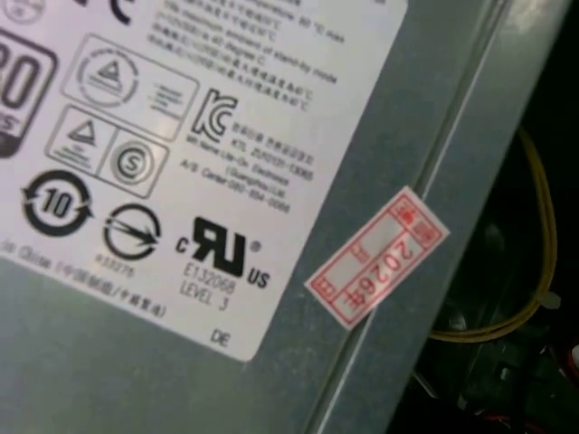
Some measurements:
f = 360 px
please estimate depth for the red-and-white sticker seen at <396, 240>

Close to 1.5 in.

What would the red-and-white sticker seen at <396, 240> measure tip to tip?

Somewhere around 0.6 in.

